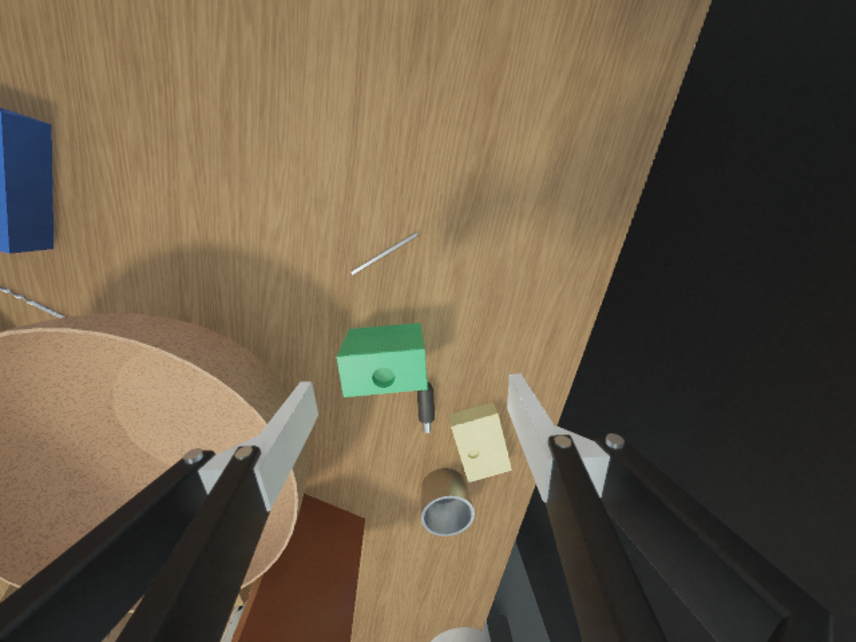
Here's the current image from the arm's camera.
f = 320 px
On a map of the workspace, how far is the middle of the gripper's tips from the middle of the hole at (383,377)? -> 4.6 cm
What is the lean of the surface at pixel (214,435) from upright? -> 90 deg
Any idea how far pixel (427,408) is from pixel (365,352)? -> 9.8 cm
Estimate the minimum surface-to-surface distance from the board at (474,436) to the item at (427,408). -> 1.5 cm
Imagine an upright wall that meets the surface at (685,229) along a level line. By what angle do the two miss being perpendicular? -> 90 deg
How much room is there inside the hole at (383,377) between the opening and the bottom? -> 0.9 cm
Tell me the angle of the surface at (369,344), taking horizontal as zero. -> 90 deg
